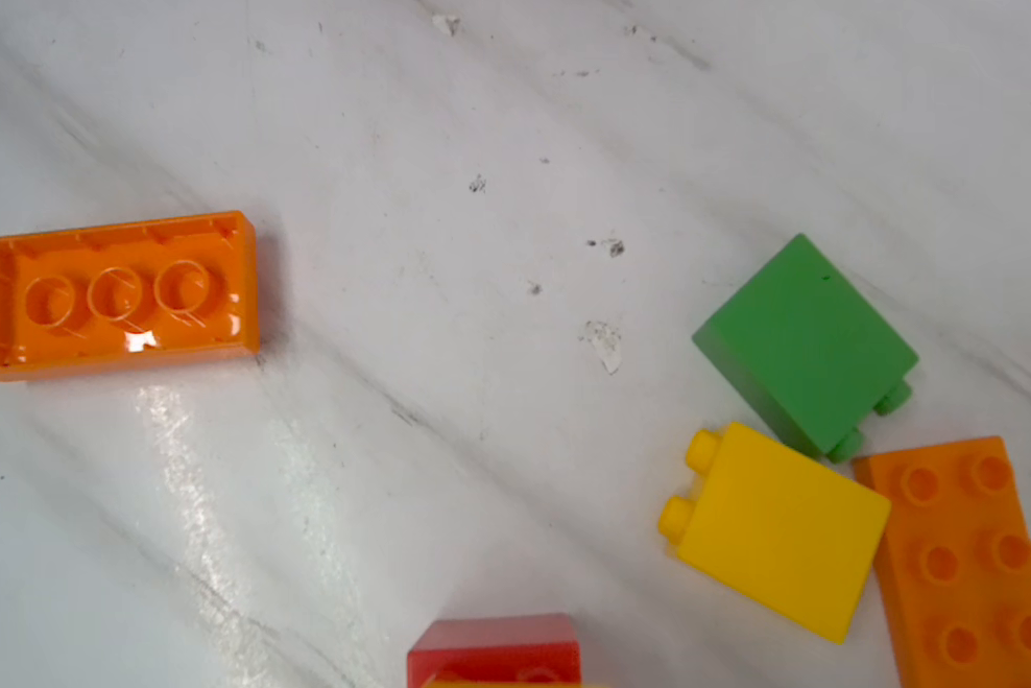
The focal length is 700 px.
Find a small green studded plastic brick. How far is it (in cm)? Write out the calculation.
Location: (817, 361)
Edge pixels: (744, 286), (866, 416)
Apparent span = √((866 - 744)² + (416 - 286)²) = 178 px
True span ≈ 3.8 cm
Depth = focal length · true span / apparent span = 700 · 3.8 / 178 = 14.9 cm
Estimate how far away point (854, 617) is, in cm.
16.3
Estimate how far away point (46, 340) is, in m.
0.169
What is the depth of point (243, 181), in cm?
18.4
